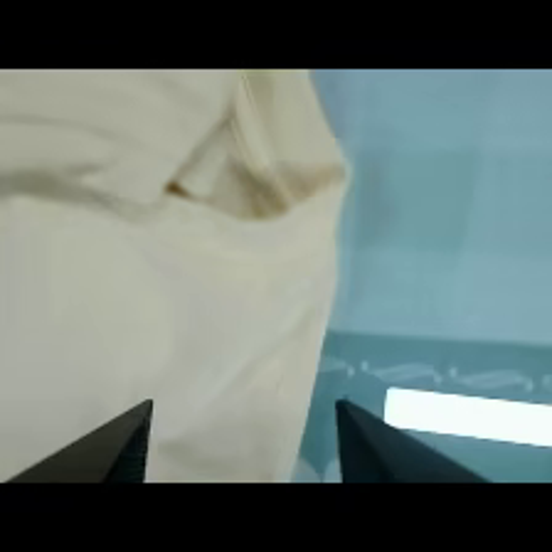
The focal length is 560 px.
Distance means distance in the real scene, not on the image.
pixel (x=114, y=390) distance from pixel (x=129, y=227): 86 mm.
